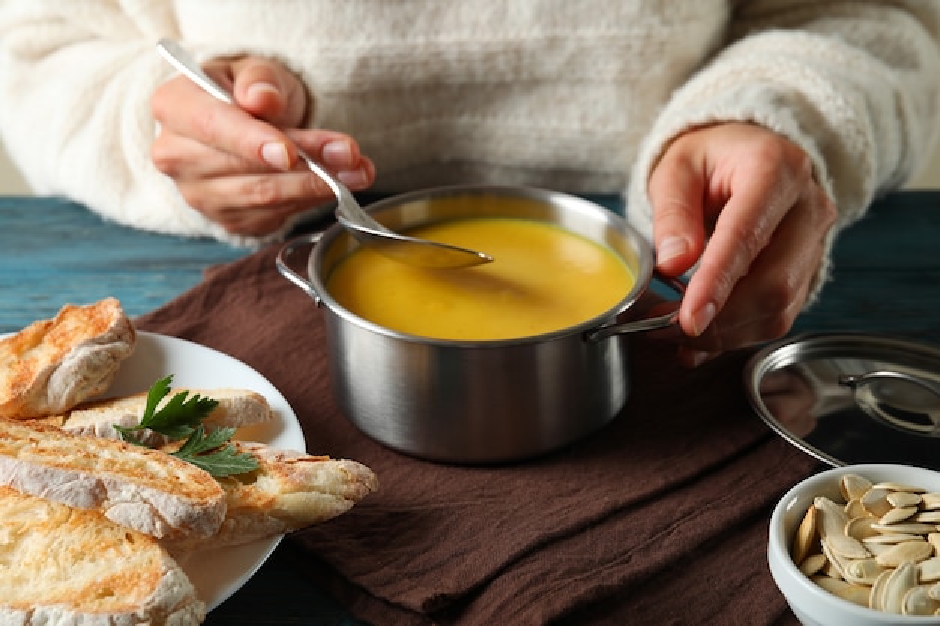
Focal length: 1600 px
Query: Report the depth value at the toasted bread slice at (135, 406). Give it in inches. Answer in a sentence.
Result: I'd estimate 28.0 inches.
Query: Is the stainless steel pot in excess of 40 inches from the lens? Return a boolean.
Result: False
Query: Which is at less depth: the green herb garnish or the metal spoon? Tell me briefly.
Result: the green herb garnish
Query: How far is the spot at (883, 373) from where the picture was taken? Give it in inches. Tell me briefly.
Result: Somewhere near 29.5 inches.
